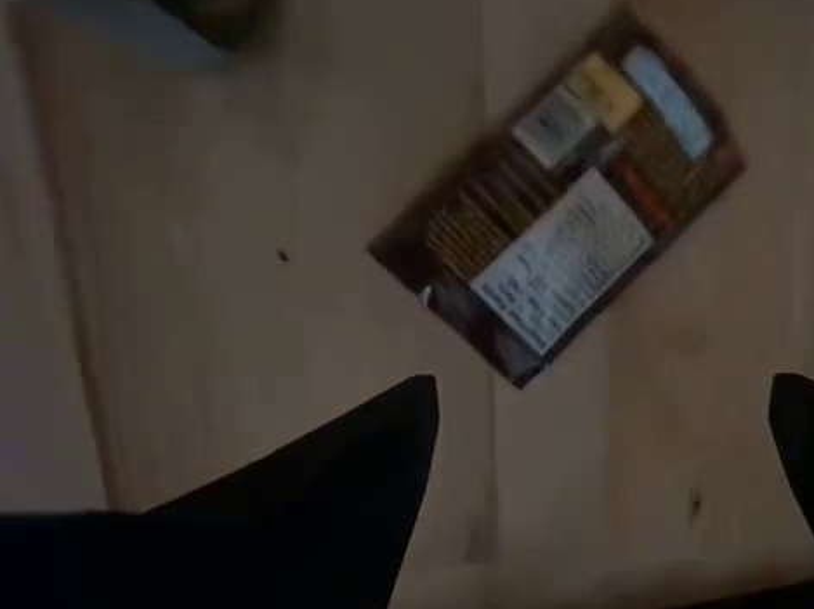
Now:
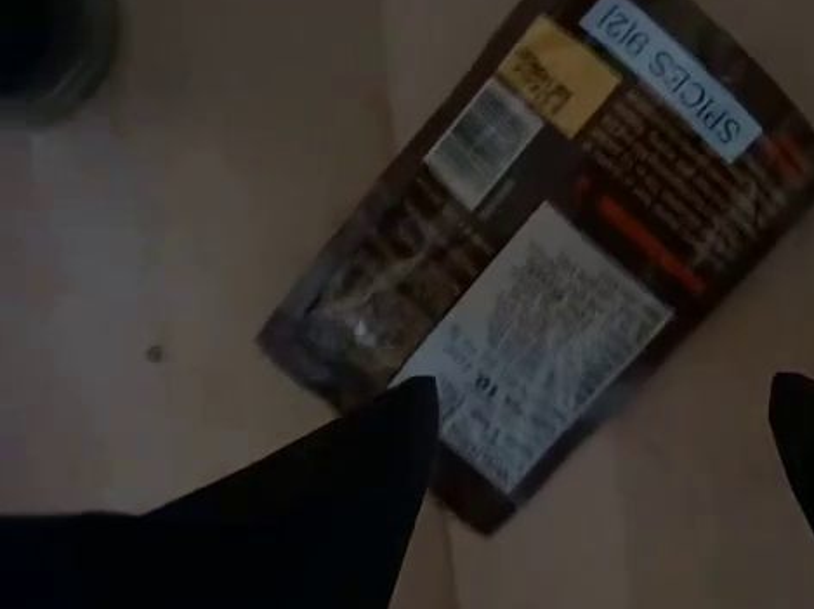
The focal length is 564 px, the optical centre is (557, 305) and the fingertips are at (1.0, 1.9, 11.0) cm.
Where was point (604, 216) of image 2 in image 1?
[626, 180]
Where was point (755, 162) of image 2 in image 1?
[706, 156]
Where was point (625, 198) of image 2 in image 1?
[639, 171]
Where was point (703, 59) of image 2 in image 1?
[689, 95]
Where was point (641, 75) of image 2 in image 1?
[653, 99]
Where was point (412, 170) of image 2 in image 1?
[503, 139]
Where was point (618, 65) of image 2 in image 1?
[641, 91]
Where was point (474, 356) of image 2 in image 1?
[536, 263]
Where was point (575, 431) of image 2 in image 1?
[589, 312]
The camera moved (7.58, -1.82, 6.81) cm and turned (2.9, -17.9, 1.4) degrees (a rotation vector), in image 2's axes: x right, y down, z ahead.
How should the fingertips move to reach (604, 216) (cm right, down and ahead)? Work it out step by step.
Match in image 1: (626, 180)
Lens distortion: small
With the camera's turn undone = (626, 180) rotated by (-2.9, 17.9, -1.4) degrees = (814, 196)
Disparity in x = 814 - 604 = 210 px
Pixels from centre = 814 - 557 = 257 px
Depth = (focal length * move right - pixels from centre * move ahead) / disparity = (564 * 7.58 - 257 * 6.81) / 210 = (4275.12 - 1750.17) / 210 = 2524.95 / 210 = 12.0 cm
Right of the camera = (x - centre x) * depth / focal length = (604 - 557) * 12.0 / 564 = 1.0 cm
Down from the camera = (y - centre y) * depth / focal length = (216 - 305) * 12.0 / 564 = -1.9 cm
From the fingertips = (right, down, depth) - fingertips = (1.0, -1.9, 12.0) - (1.0, 1.9, 11.0) = (0.0, -3.8, 1.0) cm
Between the fingers? no
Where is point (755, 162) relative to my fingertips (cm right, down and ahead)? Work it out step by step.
Match in image 1: (706, 156)
Lens distortion: small
With the camera's turn undone = (706, 156) rotated by (-2.9, 17.9, -1.4) degrees = (911, 161)
Disparity in x = 911 - 755 = 156 px
Pixels from centre = 911 - 557 = 354 px
Depth = (focal length * move right - pixels from centre * move ahead) / disparity = (564 * 7.58 - 354 * 6.81) / 156 = (4275.12 - 2410.74) / 156 = 1864.38 / 156 = 12.0 cm
Right of the camera = (x - centre x) * depth / focal length = (755 - 557) * 12.0 / 564 = 4.2 cm
Down from the camera = (y - centre y) * depth / focal length = (162 - 305) * 12.0 / 564 = -3.0 cm
From the fingertips = (right, down, depth) - fingertips = (4.2, -3.0, 12.0) - (1.0, 1.9, 11.0) = (3.2, -4.9, 1.0) cm
Between the fingers? no
